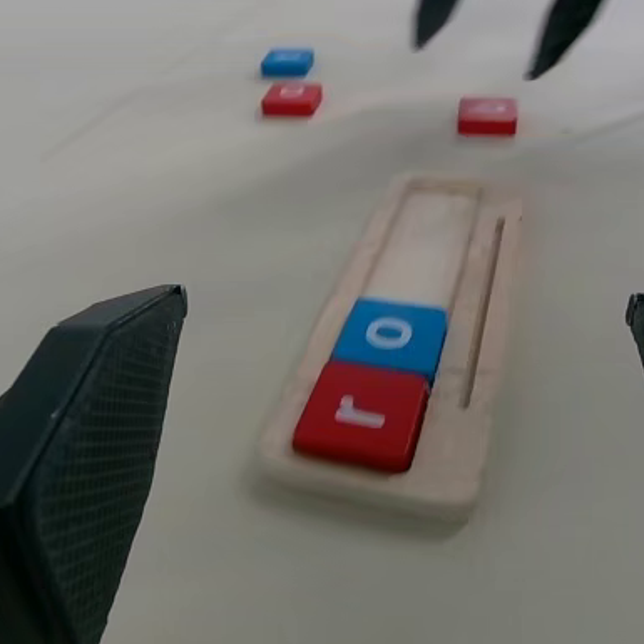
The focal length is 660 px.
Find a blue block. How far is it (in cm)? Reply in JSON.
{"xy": [392, 335], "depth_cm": 19.6}
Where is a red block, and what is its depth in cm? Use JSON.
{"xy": [363, 414], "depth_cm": 17.1}
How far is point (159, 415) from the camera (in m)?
0.092
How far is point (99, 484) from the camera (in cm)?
6.8
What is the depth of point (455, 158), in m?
0.322
